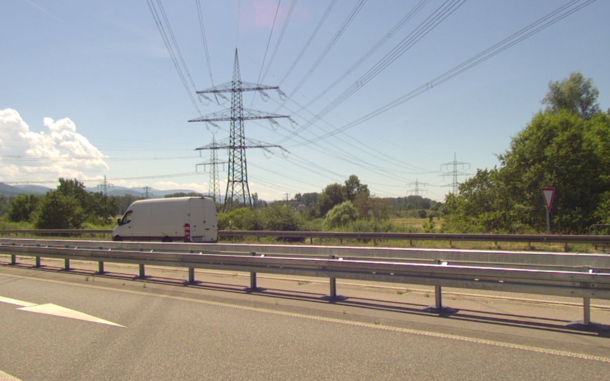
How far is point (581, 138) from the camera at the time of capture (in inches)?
1432

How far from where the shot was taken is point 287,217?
51.4m

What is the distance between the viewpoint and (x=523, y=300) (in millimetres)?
7869

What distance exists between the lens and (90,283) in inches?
448

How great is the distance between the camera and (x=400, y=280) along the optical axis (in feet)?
24.0

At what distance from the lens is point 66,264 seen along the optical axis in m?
16.8

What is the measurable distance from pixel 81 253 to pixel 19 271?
9.77 ft

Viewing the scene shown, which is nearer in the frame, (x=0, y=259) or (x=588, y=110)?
(x=0, y=259)

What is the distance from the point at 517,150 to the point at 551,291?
125 ft

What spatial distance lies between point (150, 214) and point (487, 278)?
19.5m

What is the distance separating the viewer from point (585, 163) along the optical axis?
36201mm

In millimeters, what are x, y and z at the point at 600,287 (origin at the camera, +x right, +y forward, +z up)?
(3591, 5732, -1151)

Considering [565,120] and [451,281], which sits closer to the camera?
[451,281]

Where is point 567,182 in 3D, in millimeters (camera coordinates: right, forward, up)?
(20271, 36862, 517)

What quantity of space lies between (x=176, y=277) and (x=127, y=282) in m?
1.28

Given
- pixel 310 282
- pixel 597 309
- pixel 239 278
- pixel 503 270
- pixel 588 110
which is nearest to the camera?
pixel 503 270

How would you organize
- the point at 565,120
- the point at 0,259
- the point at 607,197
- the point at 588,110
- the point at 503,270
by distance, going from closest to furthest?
the point at 503,270 → the point at 0,259 → the point at 607,197 → the point at 565,120 → the point at 588,110

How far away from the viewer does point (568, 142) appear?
35025mm

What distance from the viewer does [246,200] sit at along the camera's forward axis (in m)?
21.6

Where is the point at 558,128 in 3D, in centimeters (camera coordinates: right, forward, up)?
(1954, 3693, 464)

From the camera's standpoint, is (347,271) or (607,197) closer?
(347,271)

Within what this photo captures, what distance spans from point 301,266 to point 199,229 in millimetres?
13045

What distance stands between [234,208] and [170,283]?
1009cm
